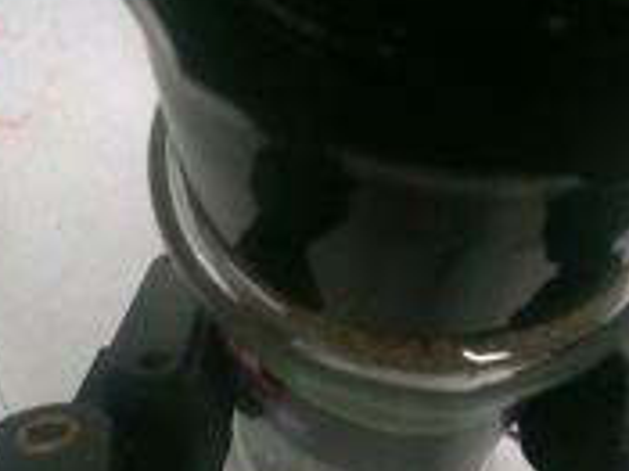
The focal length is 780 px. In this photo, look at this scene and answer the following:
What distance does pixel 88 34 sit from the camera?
17.3cm

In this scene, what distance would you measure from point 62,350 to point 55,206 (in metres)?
0.030

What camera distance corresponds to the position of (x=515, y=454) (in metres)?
0.126

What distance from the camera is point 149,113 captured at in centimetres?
16.2

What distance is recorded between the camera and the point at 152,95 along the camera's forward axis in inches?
6.49

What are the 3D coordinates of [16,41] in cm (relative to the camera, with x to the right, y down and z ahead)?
(-6.6, -4.3, 17.2)

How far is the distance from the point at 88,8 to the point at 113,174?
47 mm

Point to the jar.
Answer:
[407, 188]

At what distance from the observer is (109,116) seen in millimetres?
162

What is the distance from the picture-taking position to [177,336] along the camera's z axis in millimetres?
75

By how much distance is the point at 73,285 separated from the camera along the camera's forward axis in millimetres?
142

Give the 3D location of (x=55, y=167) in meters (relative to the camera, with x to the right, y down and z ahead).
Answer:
(-0.052, -0.014, 0.156)

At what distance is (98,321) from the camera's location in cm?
13.9

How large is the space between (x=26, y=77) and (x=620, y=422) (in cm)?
14.0
